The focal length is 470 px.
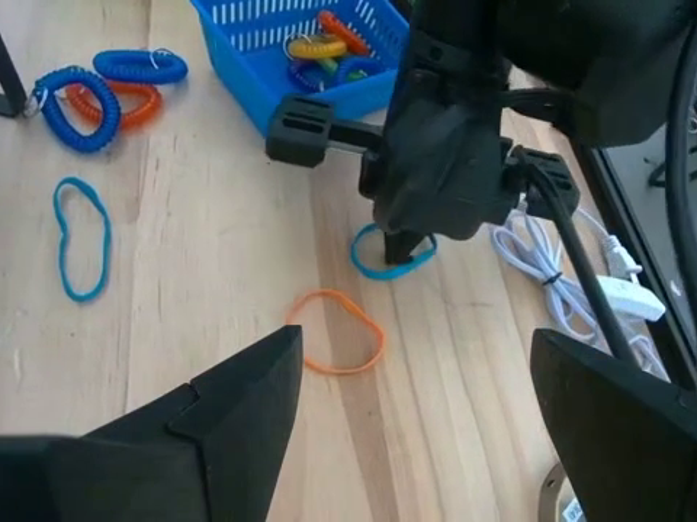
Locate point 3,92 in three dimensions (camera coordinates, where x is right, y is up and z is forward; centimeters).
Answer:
(-21.9, 10.8, 31.6)

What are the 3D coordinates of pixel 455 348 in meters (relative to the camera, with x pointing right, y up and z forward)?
(0.074, -0.060, 0.319)

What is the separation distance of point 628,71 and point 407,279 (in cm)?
19.9

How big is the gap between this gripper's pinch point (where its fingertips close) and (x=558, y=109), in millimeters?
139

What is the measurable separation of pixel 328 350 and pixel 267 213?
0.338 ft

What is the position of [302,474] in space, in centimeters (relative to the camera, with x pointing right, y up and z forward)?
(-2.4, -11.7, 25.8)

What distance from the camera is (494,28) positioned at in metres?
0.21

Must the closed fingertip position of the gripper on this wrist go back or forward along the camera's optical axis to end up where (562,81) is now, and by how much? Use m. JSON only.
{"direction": "forward", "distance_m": 0.073}

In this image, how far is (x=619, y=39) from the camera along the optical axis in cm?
15.9

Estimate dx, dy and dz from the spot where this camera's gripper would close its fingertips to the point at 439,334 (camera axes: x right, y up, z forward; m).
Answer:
(0.044, -0.031, 0.212)

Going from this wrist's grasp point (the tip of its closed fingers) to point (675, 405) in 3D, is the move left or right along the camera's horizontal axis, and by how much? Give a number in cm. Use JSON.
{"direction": "right", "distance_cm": 2.9}

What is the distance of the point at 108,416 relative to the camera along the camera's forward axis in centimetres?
24.7

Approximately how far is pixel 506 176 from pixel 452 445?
16.7cm

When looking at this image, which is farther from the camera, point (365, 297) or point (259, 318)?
point (365, 297)

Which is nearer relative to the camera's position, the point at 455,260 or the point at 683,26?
the point at 683,26

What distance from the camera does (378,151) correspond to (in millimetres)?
262

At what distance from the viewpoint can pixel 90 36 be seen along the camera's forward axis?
356mm

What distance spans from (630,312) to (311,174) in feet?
0.86

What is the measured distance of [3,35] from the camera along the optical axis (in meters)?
0.34

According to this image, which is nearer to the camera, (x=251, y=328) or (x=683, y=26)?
(x=683, y=26)

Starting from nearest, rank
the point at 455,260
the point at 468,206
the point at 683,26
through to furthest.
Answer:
the point at 683,26 → the point at 468,206 → the point at 455,260

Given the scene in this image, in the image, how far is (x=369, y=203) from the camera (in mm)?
356

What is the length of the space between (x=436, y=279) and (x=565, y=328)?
104 millimetres

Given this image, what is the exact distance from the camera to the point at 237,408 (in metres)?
0.07

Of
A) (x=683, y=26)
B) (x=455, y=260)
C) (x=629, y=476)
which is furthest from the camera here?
(x=455, y=260)

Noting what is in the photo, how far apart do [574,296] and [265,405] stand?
321mm

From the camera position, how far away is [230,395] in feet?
0.23
